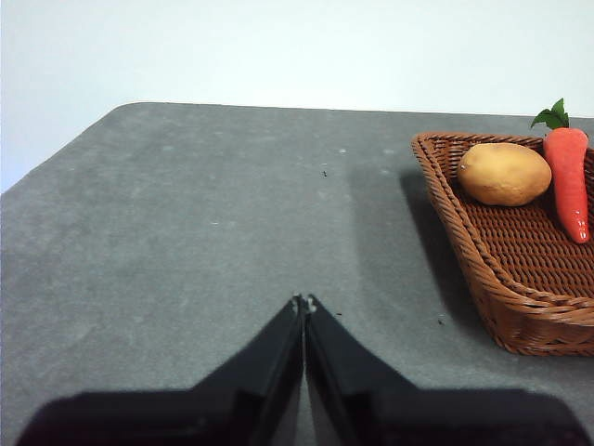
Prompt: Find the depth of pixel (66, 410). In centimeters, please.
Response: around 5.4 cm

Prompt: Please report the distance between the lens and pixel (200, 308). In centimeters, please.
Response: around 30.6 cm

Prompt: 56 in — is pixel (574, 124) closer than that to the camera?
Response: yes

